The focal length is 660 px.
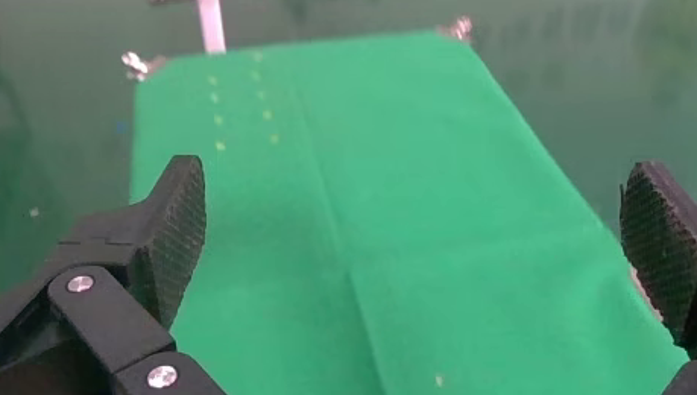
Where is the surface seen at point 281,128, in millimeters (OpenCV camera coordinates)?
(-105, -110, 1046)

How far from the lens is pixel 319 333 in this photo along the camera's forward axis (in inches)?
30.31

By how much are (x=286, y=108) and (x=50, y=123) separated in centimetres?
114.7

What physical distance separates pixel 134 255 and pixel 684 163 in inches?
78.85

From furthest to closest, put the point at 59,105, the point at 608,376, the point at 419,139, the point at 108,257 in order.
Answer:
the point at 59,105
the point at 419,139
the point at 608,376
the point at 108,257

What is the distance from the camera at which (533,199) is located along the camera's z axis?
89.3 cm

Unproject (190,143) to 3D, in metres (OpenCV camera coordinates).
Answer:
(-0.244, -0.085, 1.033)

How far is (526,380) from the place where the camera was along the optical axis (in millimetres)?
704

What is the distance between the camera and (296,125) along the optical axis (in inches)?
41.25

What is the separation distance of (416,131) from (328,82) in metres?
0.200

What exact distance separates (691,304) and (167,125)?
102.8cm

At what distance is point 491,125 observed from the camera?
1.014m

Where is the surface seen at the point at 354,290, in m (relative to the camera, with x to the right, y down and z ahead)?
(0.008, 0.111, 0.813)

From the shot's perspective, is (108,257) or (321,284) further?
(321,284)

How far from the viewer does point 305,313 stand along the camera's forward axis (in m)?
0.792

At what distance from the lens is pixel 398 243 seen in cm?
86.2

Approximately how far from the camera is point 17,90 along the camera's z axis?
6.804 ft

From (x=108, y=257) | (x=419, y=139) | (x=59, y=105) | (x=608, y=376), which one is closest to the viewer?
(x=108, y=257)

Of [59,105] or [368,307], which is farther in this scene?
[59,105]

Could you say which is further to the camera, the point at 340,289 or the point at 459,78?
the point at 459,78

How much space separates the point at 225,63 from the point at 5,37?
5.032 ft

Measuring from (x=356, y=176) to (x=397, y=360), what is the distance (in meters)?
0.306

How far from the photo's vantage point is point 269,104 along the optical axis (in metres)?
1.093
